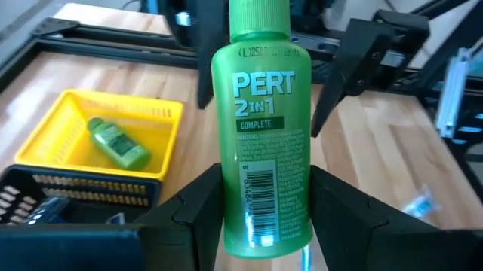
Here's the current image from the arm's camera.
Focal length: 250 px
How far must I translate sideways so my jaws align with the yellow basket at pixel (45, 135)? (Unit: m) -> left 0.238
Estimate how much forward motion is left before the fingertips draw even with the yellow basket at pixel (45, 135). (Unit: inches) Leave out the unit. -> 6.5
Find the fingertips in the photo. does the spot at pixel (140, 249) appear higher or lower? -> lower
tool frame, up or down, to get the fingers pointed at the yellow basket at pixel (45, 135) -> down
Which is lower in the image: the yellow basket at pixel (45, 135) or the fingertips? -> the fingertips
